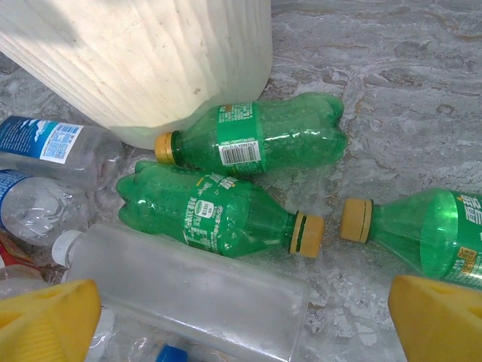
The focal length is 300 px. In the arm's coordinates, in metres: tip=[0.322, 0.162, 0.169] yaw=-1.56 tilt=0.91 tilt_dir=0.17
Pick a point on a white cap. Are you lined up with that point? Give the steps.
White cap: pixel (65, 239)
Going straight down, the gripper lands at: (278, 306)
Error right in the picture ≈ -0.168 m
Error up in the picture ≈ 0.055 m
Picture right, in the arm's axes = (cos(yaw), sin(yaw)) = (cos(-1.56), sin(-1.56)) = (0.011, -1.000)
Picture up, in the arm's axes = (-sin(yaw), cos(yaw)) = (1.000, 0.011)
Move = error right * picture right + error up * picture up = -0.168 * (0.011, -1.000) + 0.055 * (1.000, 0.011) = (0.053, 0.169) m
Goal = tip + move = (0.322, 0.162) + (0.053, 0.169) = (0.375, 0.331) m
Distance to move = sqrt(0.053^2 + 0.169^2) = 0.177 m
Lined up (within 0.02 m)? 0.177 >= 0.02, so no
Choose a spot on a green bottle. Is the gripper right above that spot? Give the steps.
Green bottle: pixel (223, 215)
Going straight down, the gripper lands at: (278, 306)
Error right in the picture ≈ -0.032 m
Error up in the picture ≈ 0.058 m
Picture right, in the arm's axes = (cos(yaw), sin(yaw)) = (cos(-1.56), sin(-1.56)) = (0.011, -1.000)
Picture up, in the arm's axes = (-sin(yaw), cos(yaw)) = (1.000, 0.011)
Move = error right * picture right + error up * picture up = -0.032 * (0.011, -1.000) + 0.058 * (1.000, 0.011) = (0.058, 0.033) m
Goal = tip + move = (0.322, 0.162) + (0.058, 0.033) = (0.380, 0.195) m
Distance to move = sqrt(0.058^2 + 0.033^2) = 0.067 m
Lined up (within 0.02 m)? 0.067 >= 0.02, so no
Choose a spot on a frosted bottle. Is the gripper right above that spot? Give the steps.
Frosted bottle: pixel (238, 308)
Going straight down, the gripper lands at: (278, 306)
Error right in the picture ≈ -0.025 m
Error up in the picture ≈ -0.001 m
Picture right, in the arm's axes = (cos(yaw), sin(yaw)) = (cos(-1.56), sin(-1.56)) = (0.011, -1.000)
Picture up, in the arm's axes = (-sin(yaw), cos(yaw)) = (1.000, 0.011)
Move = error right * picture right + error up * picture up = -0.025 * (0.011, -1.000) + (-0.001) * (1.000, 0.011) = (-0.001, 0.025) m
Goal = tip + move = (0.322, 0.162) + (-0.001, 0.025) = (0.321, 0.187) m
Distance to move = sqrt((-0.001)^2 + 0.025^2) = 0.025 m
Lined up (within 0.02 m)? 0.025 >= 0.02, so no
